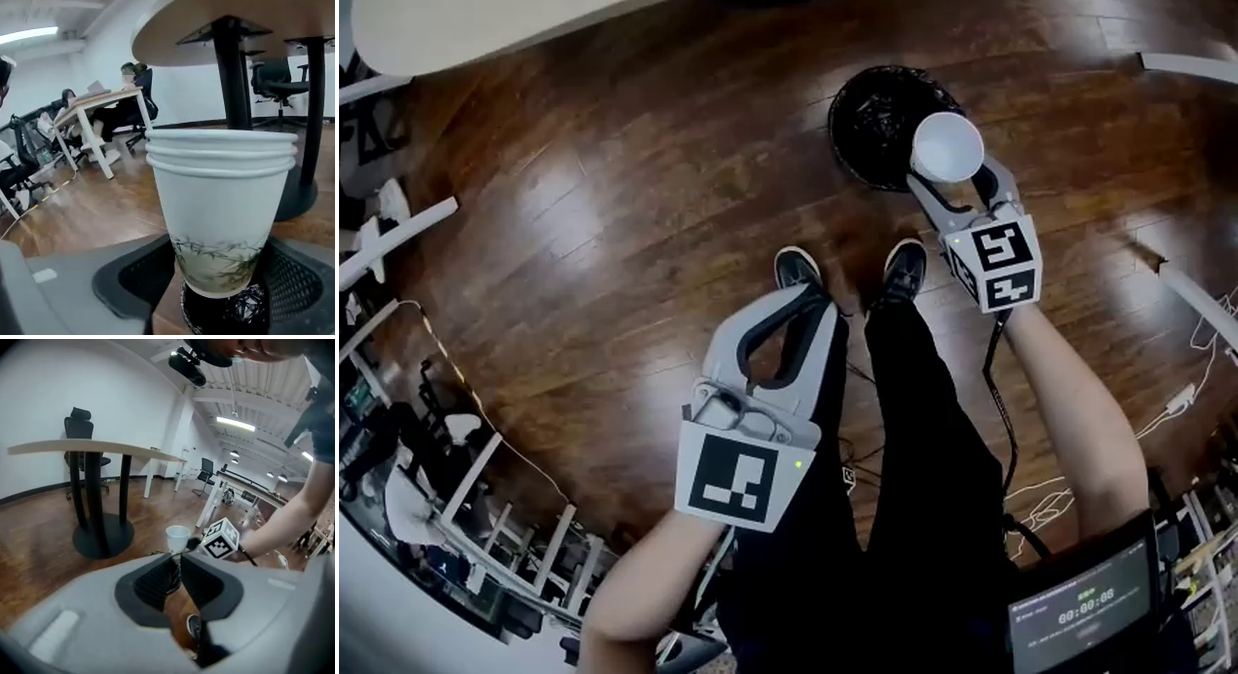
does the spot at (192, 115) exceed 130 cm in distance from the camera
(yes/no) Answer: yes
The spot at (203, 116) vs the spot at (268, 89): how much deeper into the scene is the first, in cm? Leave out the unit. Answer: 104.4
I'm checking: the spot at (317, 187) further than 23 cm from the camera? (yes/no) Answer: yes
Guess how far the spot at (309, 220) is from the lens. In cm, please. Leave out the unit. Answer: 38.0
I want to know how far the spot at (134, 189) is from the camera. In cm, please. Leave out the unit. Answer: 108.6
how far away is the spot at (267, 63) from the camera in this shot
In cm, please. Leave out the unit. Answer: 97.9
